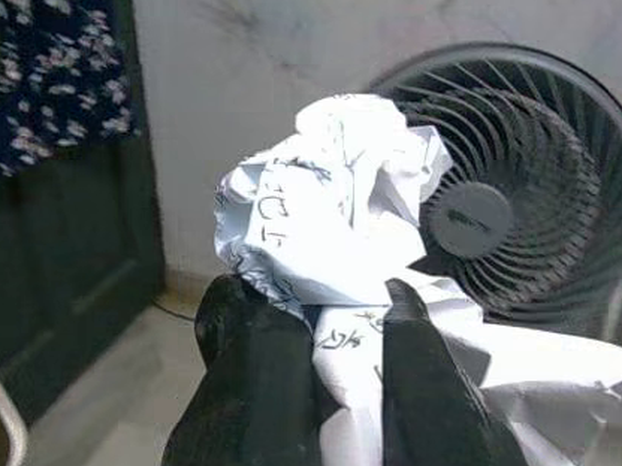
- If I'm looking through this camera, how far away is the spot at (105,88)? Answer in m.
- around 1.141 metres
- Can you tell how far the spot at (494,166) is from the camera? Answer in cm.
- around 48.8 centimetres
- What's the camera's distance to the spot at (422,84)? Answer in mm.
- around 480 millimetres
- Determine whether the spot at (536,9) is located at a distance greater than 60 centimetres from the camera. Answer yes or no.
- yes
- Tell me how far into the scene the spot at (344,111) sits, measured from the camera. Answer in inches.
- around 4.6 inches
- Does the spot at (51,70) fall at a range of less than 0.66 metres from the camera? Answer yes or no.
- no
